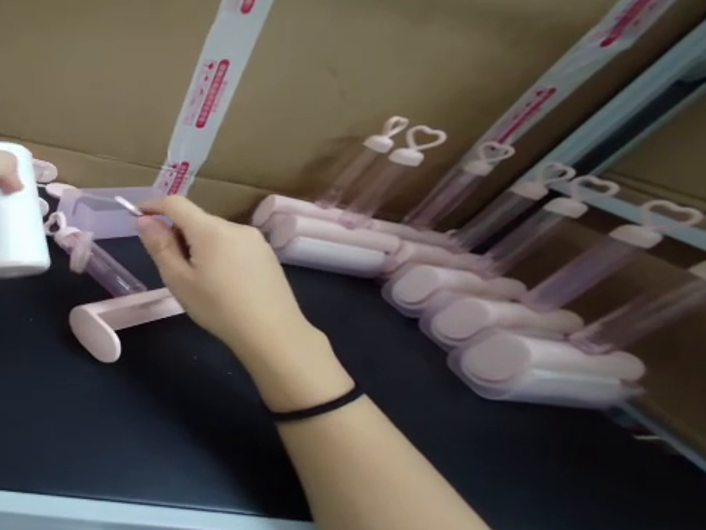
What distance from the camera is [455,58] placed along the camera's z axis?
0.525m

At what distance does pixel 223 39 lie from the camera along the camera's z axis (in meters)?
0.408

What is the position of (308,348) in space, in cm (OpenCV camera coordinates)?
(-2.0, 5.4, 25.6)

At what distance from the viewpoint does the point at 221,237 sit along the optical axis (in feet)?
0.803

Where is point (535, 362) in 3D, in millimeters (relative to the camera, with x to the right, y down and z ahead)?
(108, 86, 441)

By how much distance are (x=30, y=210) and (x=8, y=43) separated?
0.267m

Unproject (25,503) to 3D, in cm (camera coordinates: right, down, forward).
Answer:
(-11.9, 13.2, 16.3)

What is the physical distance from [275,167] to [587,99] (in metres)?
0.292

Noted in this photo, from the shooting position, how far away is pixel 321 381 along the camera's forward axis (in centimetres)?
25.0

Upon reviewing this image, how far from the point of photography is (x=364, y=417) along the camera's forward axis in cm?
25.6

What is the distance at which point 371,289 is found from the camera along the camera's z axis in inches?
21.77

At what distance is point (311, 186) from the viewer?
0.564m

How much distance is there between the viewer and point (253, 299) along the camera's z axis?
9.69 inches

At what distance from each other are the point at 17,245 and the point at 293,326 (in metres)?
0.154

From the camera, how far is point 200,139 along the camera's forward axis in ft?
1.524
